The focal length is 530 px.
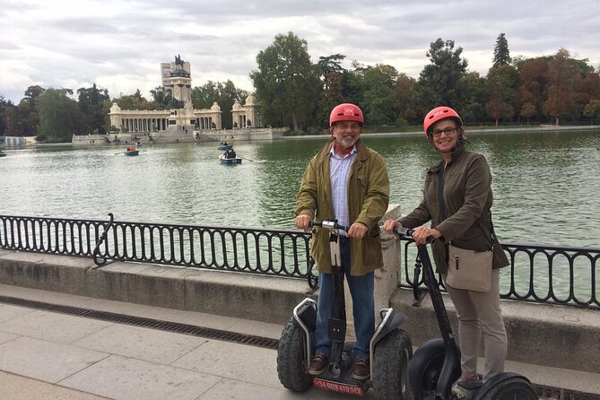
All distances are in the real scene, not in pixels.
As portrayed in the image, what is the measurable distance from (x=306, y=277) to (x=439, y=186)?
2.55 meters

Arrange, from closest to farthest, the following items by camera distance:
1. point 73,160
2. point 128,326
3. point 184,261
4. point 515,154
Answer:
point 128,326 → point 184,261 → point 515,154 → point 73,160

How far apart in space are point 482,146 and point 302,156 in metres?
14.3

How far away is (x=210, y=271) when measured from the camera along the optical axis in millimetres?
5703

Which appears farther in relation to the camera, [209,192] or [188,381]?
[209,192]

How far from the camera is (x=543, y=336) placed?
3.83m

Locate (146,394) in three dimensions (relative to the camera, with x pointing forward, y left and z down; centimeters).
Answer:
(365, 106, 134)

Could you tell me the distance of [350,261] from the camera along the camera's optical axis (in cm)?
334

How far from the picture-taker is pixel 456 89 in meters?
75.4

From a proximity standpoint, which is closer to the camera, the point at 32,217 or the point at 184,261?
the point at 184,261

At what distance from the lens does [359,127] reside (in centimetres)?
334

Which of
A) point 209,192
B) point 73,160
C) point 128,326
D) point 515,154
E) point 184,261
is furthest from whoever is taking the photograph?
point 73,160

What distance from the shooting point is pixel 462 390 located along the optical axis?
2961 mm

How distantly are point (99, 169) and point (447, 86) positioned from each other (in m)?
53.7

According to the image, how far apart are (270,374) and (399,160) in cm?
2994

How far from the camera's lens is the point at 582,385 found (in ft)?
11.6

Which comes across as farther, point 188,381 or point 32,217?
point 32,217

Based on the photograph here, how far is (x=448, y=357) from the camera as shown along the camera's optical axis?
9.91 ft

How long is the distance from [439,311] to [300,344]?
1.00 meters

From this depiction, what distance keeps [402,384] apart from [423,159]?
30219 mm

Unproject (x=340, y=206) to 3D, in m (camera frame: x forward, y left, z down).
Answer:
(3.34, -0.25, 0.04)

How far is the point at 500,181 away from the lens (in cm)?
2064

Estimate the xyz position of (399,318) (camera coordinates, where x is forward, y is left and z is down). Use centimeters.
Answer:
(338, -64, 76)
